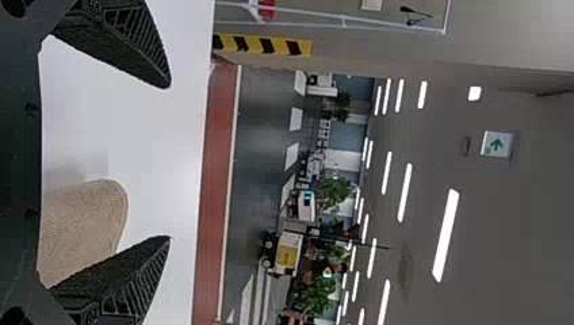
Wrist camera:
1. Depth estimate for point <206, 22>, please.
around 0.50 m
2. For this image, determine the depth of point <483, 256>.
around 2.97 m
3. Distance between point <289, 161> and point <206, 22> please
around 6.65 m
